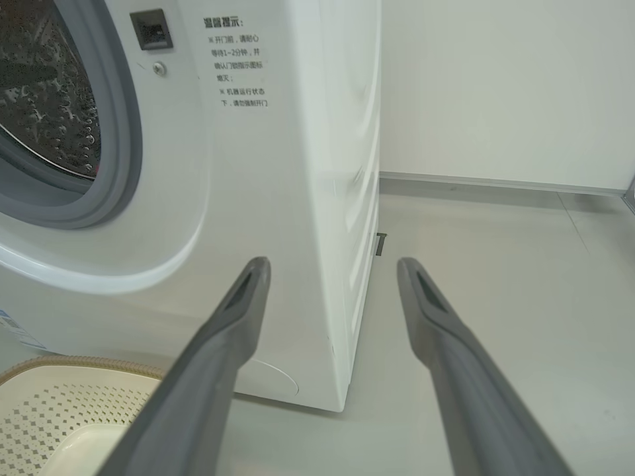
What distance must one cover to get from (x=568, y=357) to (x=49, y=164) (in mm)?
781

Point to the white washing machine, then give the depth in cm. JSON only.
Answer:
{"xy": [267, 199], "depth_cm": 23.5}

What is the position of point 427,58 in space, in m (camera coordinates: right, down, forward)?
(0.215, -0.350, 0.649)

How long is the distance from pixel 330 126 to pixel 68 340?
499 mm

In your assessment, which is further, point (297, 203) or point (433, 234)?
point (433, 234)

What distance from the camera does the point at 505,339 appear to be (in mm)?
516

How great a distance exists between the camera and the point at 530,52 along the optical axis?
59.7 centimetres

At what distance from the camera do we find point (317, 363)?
0.35m

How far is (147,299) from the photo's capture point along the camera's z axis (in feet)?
1.13

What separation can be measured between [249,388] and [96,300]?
0.22m

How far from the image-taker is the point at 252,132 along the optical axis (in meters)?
0.21

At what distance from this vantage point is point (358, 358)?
511mm

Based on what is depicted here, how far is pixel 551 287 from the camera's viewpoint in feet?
1.94

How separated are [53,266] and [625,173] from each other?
1.02 m

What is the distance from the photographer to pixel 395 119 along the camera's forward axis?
73.5cm

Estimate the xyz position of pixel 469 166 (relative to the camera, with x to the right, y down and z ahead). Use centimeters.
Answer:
(34.9, -16.6, 75.2)

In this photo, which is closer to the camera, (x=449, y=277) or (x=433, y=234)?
(x=449, y=277)

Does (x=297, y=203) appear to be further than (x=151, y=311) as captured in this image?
No
